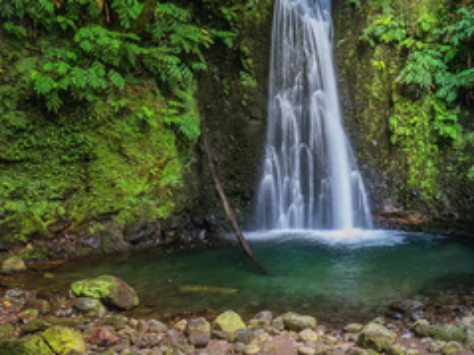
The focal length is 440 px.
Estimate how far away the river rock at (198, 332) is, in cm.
437.9
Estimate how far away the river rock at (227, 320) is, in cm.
454.9
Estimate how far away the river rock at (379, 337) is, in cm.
416.4
